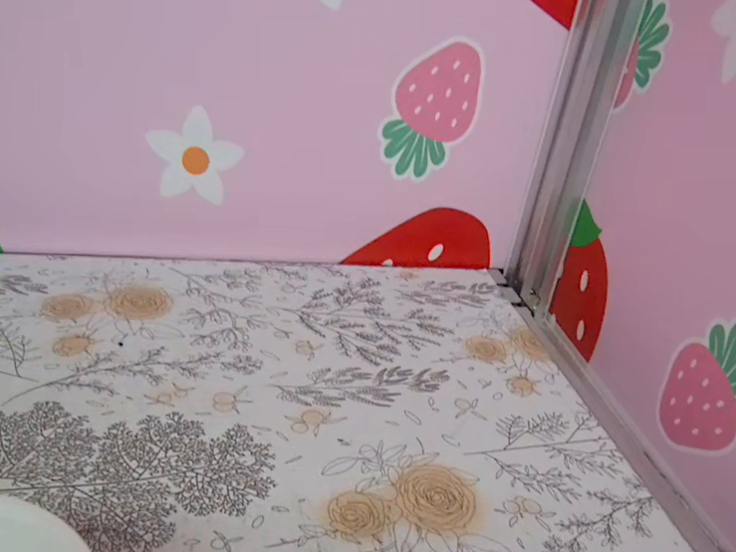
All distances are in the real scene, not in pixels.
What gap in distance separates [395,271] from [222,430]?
0.22 meters

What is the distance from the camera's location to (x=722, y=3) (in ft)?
1.34

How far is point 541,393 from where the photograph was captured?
1.316ft

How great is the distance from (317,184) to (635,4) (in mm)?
247

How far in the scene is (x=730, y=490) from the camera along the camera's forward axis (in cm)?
36.7

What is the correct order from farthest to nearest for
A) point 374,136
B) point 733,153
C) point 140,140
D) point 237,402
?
1. point 374,136
2. point 140,140
3. point 733,153
4. point 237,402

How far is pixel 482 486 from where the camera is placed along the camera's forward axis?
325mm

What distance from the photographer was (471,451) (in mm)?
345

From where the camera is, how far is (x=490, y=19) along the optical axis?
0.50m

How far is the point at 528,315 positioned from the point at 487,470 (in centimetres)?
20.0

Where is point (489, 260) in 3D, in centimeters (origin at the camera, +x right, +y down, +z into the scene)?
(10.4, -0.9, 58.1)

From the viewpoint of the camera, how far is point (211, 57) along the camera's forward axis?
467 millimetres

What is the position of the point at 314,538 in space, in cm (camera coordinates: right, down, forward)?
(-2.4, 10.8, 28.1)

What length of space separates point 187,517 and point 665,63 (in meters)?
0.39

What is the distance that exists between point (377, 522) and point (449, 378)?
125 mm

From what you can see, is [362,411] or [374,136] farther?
[374,136]

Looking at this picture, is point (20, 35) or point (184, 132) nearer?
point (20, 35)

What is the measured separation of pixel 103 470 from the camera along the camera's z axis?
0.30m

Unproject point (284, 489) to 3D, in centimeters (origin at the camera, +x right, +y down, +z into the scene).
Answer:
(-3.9, 9.4, 30.3)

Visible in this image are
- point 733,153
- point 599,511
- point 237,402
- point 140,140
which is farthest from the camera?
point 140,140

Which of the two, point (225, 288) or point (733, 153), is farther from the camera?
point (225, 288)

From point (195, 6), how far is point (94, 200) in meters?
0.14

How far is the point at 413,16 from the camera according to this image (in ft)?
1.59
